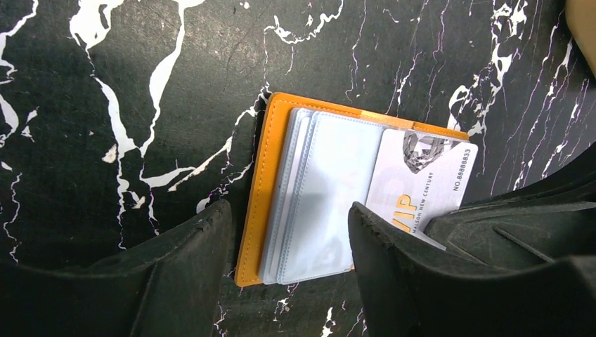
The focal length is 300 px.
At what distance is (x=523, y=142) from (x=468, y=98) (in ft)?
0.349

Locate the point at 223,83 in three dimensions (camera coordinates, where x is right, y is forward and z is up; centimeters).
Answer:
(-3.0, 13.3, 3.8)

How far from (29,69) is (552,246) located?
0.836ft

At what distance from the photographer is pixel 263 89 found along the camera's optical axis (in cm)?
14.3

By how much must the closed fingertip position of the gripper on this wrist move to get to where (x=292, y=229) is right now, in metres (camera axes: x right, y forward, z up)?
(0.002, 0.010, -0.013)

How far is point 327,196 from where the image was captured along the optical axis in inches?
6.41

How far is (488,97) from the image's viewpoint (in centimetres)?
23.0

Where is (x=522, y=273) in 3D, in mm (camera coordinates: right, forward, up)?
(31, 41, -14)

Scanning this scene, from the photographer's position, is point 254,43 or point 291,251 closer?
point 254,43

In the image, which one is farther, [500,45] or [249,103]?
[500,45]

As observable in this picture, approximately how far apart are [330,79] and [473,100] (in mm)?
131

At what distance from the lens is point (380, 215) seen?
182 millimetres

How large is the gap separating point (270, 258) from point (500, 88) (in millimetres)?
219

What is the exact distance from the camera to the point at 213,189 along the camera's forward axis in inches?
5.70

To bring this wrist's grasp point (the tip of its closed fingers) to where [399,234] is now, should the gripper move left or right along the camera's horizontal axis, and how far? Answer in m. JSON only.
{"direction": "right", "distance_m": 0.038}

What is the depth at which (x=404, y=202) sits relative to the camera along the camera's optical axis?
0.183m

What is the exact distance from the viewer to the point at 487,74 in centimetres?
22.2

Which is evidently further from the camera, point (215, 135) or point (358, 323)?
point (358, 323)

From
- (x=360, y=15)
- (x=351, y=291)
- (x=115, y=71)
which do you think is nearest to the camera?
(x=115, y=71)

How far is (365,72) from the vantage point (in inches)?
6.62

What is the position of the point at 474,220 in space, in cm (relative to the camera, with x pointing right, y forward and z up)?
(10.4, 17.2, -2.8)

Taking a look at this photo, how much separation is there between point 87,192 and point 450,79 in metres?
0.218

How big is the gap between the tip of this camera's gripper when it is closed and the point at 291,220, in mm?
12

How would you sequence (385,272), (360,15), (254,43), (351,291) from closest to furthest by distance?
(385,272)
(254,43)
(360,15)
(351,291)

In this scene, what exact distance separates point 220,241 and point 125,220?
0.137ft

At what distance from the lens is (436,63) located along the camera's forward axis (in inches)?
7.60

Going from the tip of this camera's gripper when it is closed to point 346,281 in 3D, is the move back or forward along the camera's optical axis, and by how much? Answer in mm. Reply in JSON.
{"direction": "forward", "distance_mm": 62}
